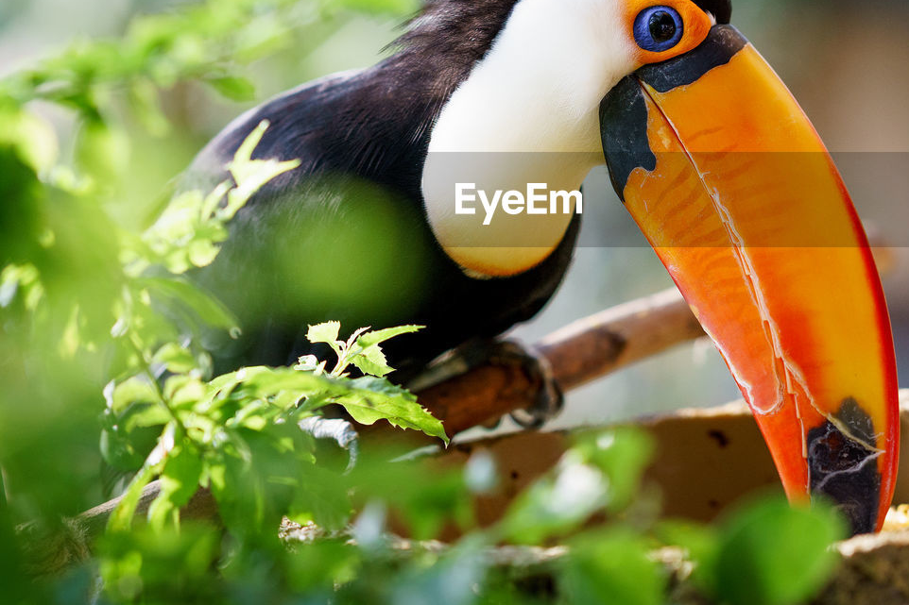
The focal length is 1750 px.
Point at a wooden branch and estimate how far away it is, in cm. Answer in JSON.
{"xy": [460, 398], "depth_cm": 73.6}
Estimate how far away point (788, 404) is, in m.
0.61
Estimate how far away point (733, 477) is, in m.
0.68
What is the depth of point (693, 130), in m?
0.65
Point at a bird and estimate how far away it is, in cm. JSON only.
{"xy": [535, 126], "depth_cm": 66.7}
